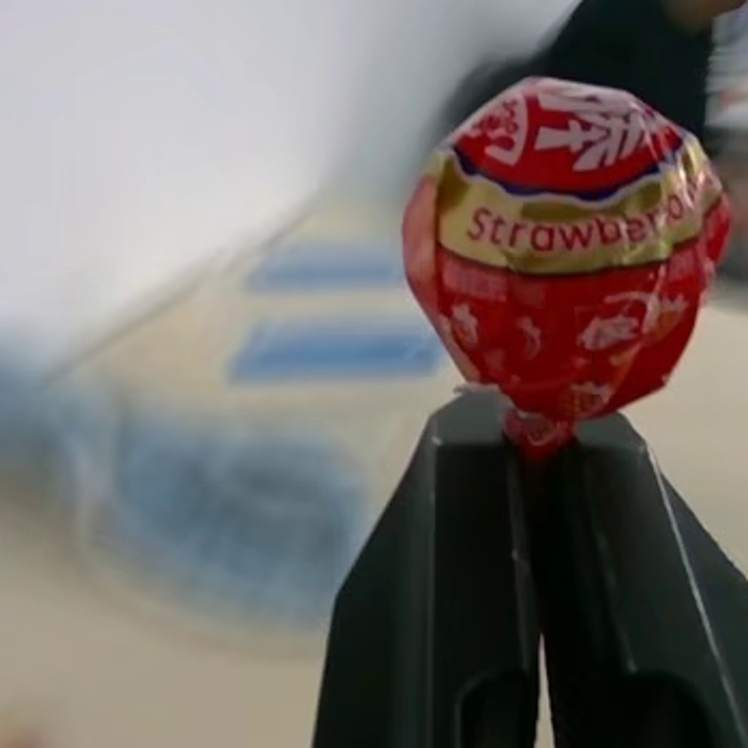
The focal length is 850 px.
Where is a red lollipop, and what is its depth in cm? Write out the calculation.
Position in the image: (566, 226)
Edge pixels: (487, 105), (658, 387)
Apparent span = √((658 - 487)² + (387 - 105)²) = 330 px
True span ≈ 2.9 cm
Depth = focal length · true span / apparent span = 850 · 2.9 / 330 = 7.5 cm
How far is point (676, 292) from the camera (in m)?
0.071
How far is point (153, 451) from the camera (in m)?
0.498
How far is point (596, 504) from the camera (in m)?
0.070
